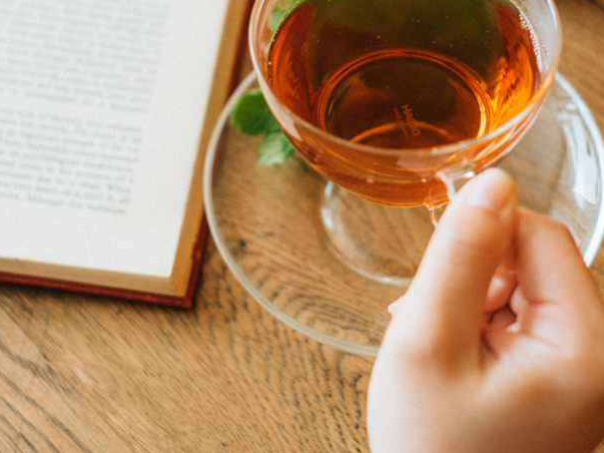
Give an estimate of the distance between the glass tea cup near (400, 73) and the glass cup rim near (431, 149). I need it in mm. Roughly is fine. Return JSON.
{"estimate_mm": 68}
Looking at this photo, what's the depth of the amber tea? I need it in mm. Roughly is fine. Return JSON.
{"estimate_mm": 357}
